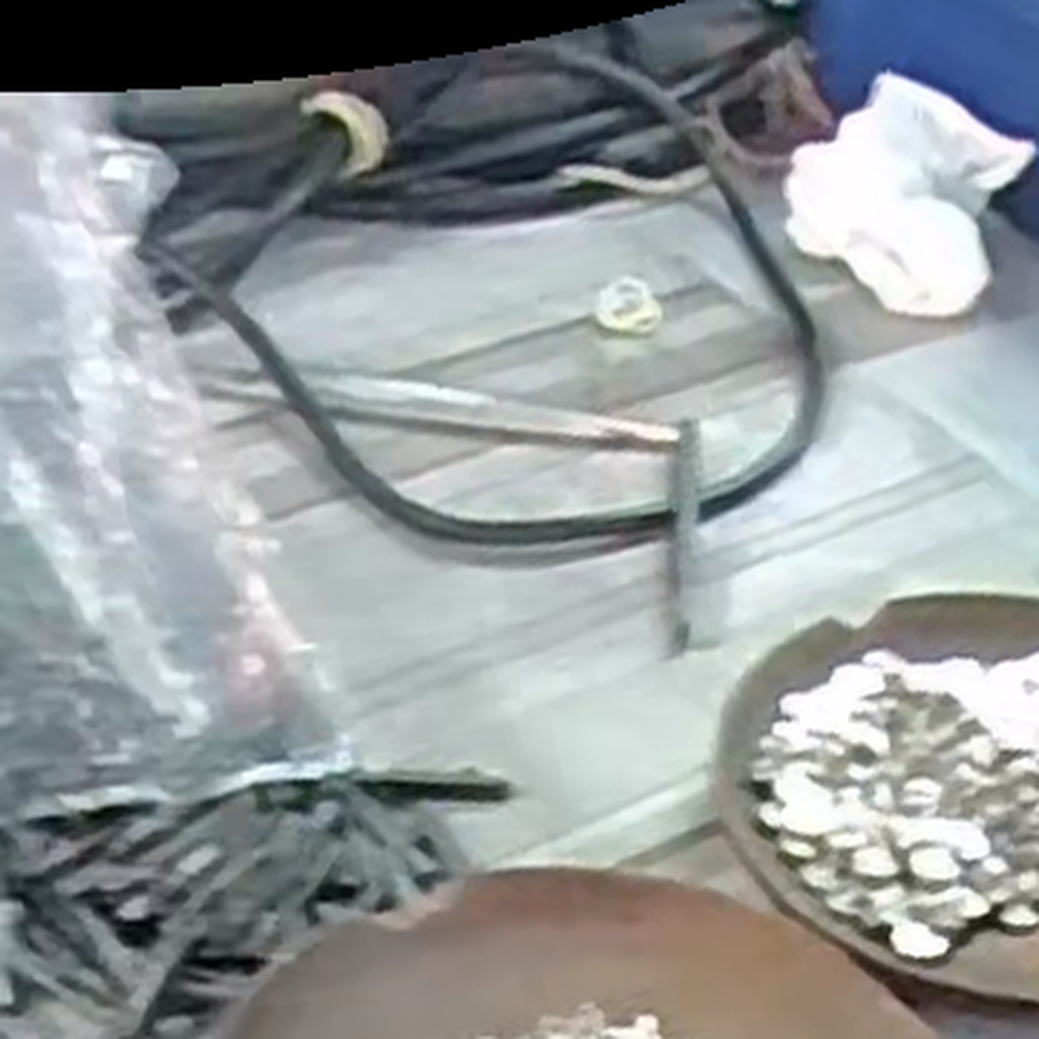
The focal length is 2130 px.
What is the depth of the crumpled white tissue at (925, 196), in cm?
57.7
